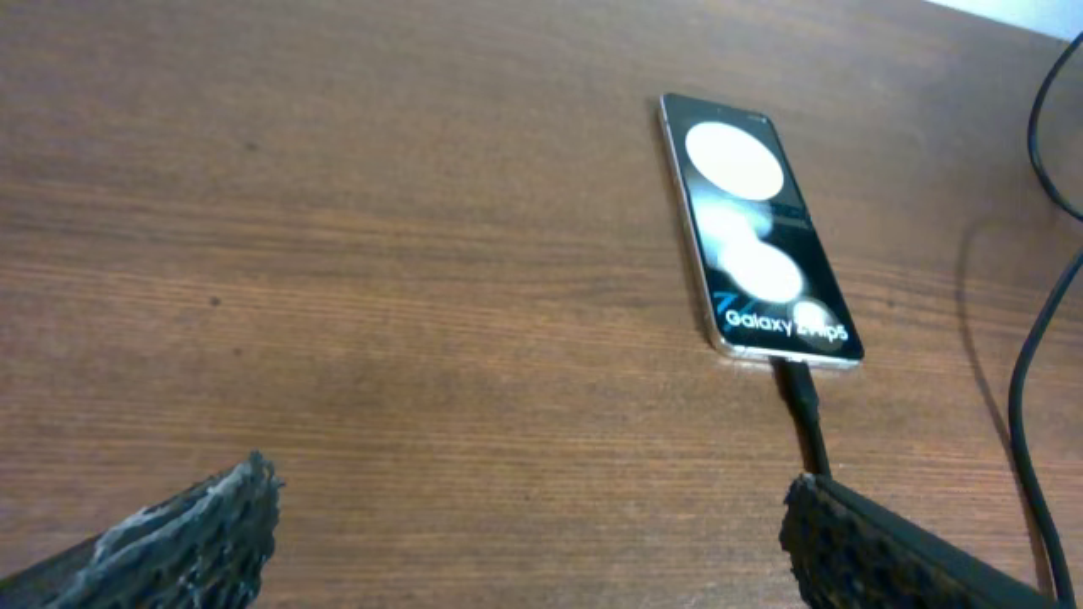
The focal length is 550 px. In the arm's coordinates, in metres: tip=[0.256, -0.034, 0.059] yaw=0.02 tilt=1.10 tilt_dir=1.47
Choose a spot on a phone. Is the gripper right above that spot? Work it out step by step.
Phone: at (775, 315)
Where the gripper would land: (478, 576)
Error right in the picture ≈ 0.118 m
Error up in the picture ≈ 0.105 m
Picture right, in the arm's axes = (cos(yaw), sin(yaw)) = (cos(0.02), sin(0.02)) = (1.000, 0.020)
Picture up, in the arm's axes = (-sin(yaw), cos(yaw)) = (-0.020, 1.000)
Move = error right · picture right + error up · picture up = 0.118 · (1.000, 0.020) + 0.105 · (-0.020, 1.000) = (0.116, 0.107) m
Target = tip + move = (0.256, -0.034) + (0.116, 0.107) = (0.372, 0.073) m
Length of the move = √(0.116² + 0.107²) = 0.158 m
Lined up (within 0.02 m)? 0.158 ≥ 0.02, so no
